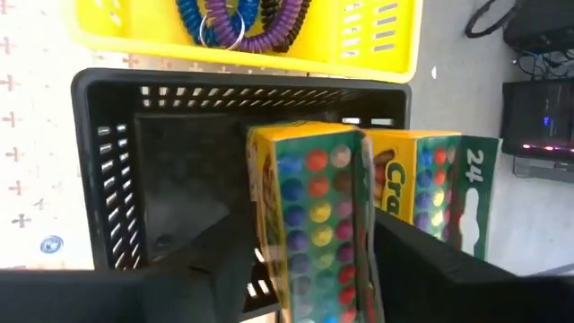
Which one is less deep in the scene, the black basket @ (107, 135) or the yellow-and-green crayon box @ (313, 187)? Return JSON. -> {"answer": "yellow-and-green crayon box"}
